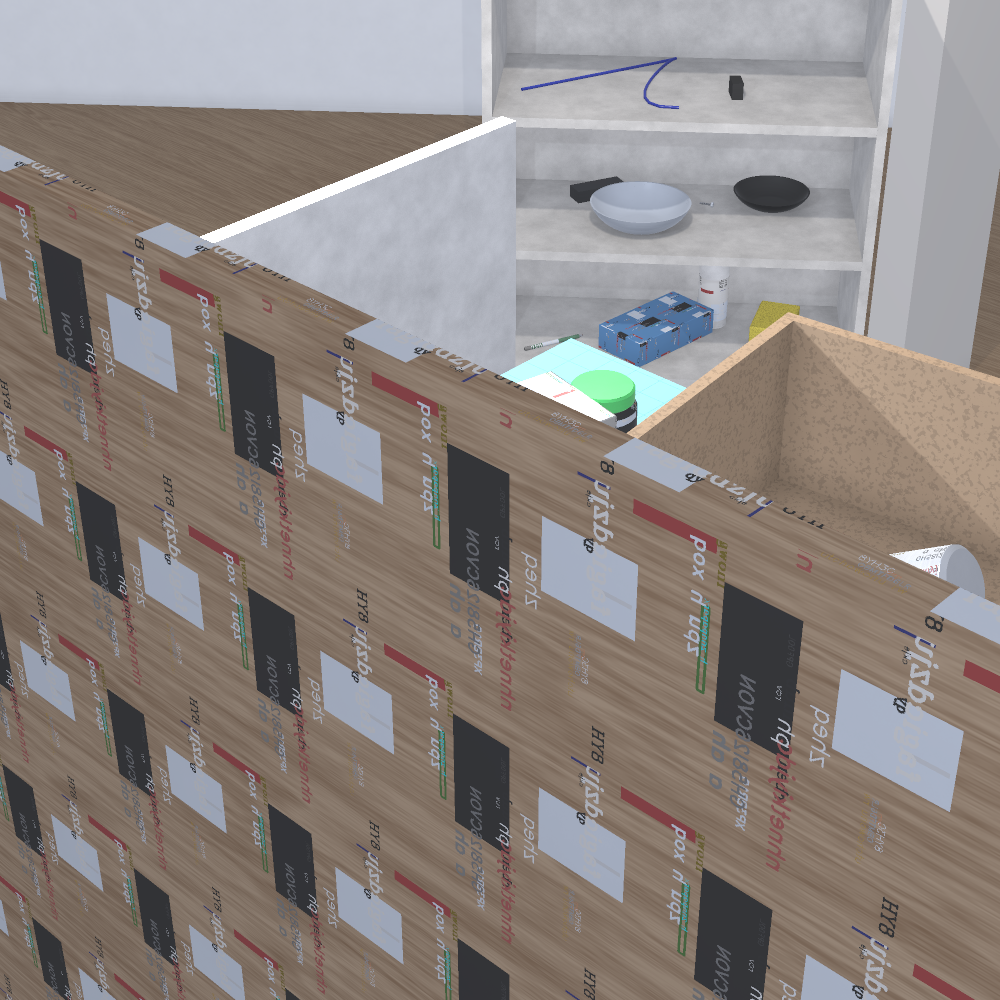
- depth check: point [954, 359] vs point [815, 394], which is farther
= point [954, 359]
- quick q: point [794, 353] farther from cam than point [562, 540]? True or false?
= True
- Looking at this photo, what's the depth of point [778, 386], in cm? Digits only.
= 170
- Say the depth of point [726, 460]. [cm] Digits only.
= 166
